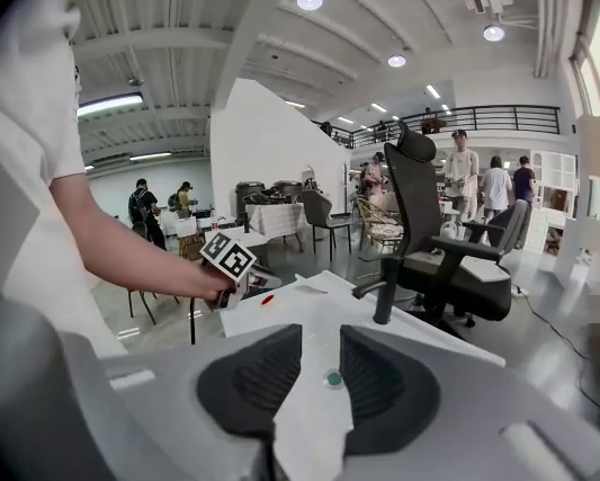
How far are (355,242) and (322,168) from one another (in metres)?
2.883

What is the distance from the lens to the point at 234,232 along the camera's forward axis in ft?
5.027

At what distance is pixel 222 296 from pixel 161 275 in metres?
0.128

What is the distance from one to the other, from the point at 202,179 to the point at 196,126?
182.6 centimetres

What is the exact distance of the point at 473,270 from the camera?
563mm

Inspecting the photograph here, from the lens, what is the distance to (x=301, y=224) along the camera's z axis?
7.264 ft

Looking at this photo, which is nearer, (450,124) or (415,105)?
(450,124)

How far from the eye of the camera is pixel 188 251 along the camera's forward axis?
225.7 centimetres

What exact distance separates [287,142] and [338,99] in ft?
13.123

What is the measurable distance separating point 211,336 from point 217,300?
1358 millimetres

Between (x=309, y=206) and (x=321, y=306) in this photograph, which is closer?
(x=321, y=306)

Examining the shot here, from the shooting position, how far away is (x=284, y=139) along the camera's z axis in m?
3.741

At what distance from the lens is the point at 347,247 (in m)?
2.418

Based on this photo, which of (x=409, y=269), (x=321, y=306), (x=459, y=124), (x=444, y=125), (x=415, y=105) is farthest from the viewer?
(x=415, y=105)

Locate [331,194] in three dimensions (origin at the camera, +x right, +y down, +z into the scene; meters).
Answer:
(0.913, -1.366, 4.847)

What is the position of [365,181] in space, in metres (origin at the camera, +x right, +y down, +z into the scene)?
(1.388, -1.272, 3.384)

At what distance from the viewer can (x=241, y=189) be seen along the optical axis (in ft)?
10.320

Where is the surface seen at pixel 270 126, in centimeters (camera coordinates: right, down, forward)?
(-70.9, -257.0, 345.5)

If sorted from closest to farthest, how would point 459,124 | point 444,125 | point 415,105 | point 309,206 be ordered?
1. point 309,206
2. point 459,124
3. point 444,125
4. point 415,105

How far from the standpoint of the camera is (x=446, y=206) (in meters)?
1.022

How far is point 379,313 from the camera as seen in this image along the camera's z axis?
36.9cm

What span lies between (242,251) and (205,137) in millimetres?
5076

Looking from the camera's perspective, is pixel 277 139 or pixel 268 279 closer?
pixel 268 279
